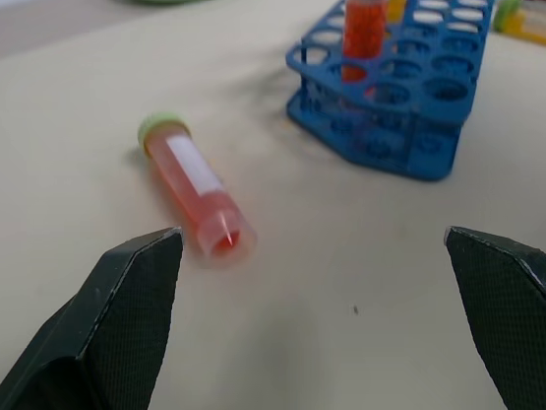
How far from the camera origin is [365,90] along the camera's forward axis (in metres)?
0.24

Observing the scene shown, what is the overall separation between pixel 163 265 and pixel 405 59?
0.24 meters

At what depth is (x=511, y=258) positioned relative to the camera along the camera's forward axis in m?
0.07

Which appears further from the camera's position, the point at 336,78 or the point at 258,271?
the point at 336,78

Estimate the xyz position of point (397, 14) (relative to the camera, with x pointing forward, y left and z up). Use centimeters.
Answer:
(31.0, -9.9, 15.2)

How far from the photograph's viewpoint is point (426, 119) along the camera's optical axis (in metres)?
0.22

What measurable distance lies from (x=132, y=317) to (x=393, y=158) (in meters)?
0.20

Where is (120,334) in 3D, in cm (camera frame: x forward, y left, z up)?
(6.6, 2.6, -2.2)

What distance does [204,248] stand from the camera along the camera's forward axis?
0.650ft

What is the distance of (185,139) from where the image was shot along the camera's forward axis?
23.8 cm

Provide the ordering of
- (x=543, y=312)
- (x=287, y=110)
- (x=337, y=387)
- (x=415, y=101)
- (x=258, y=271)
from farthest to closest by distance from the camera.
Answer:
(x=287, y=110) > (x=415, y=101) > (x=258, y=271) > (x=337, y=387) > (x=543, y=312)

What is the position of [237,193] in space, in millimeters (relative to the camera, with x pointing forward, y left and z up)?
(231, 21, 6)

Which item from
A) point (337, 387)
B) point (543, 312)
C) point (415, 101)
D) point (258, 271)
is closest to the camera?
point (543, 312)

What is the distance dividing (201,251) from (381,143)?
13.2 cm

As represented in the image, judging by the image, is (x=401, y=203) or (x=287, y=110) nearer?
(x=401, y=203)

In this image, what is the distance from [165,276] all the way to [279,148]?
18.6cm

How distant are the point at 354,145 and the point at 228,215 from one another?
102 mm

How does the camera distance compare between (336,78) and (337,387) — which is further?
(336,78)

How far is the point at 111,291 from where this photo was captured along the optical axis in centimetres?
6.6

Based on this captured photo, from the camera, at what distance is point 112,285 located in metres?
0.07

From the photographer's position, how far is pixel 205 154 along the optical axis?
26.2 cm

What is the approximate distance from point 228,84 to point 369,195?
6.71 inches

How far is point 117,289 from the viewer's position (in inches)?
2.62
